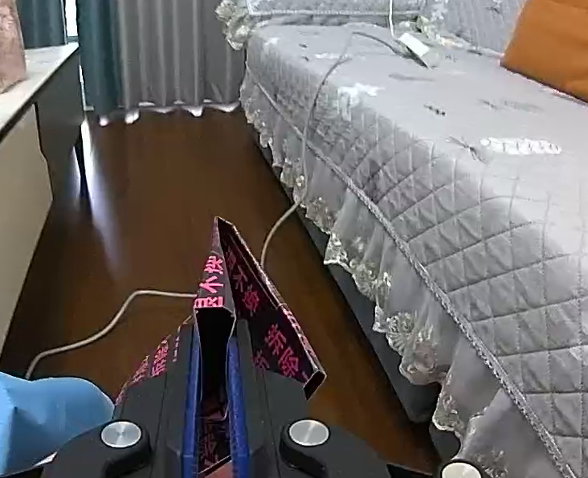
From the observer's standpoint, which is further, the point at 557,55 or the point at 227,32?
the point at 227,32

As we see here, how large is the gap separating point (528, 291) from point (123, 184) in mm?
1243

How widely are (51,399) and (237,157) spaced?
131.9 centimetres

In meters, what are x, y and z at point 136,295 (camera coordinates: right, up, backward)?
(-0.308, -0.113, -0.936)

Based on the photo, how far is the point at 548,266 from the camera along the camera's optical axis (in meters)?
0.38

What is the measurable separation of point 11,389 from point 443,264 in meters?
0.44

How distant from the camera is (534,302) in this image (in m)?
0.39

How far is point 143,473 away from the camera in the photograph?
0.07m

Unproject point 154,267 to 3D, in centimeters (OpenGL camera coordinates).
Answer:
(-29.8, -6.2, -103.0)

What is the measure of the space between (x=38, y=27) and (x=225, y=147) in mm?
989

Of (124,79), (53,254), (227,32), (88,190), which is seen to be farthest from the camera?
(124,79)

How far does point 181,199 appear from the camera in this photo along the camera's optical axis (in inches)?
52.28

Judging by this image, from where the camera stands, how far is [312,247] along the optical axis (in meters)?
1.13

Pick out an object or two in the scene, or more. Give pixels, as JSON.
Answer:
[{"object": "black-and-pink wrapper", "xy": [253, 304]}]

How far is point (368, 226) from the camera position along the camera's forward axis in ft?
2.36

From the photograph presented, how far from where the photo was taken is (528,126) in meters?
0.65

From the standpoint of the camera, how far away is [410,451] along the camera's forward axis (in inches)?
25.78

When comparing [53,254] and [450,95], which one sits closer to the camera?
[450,95]
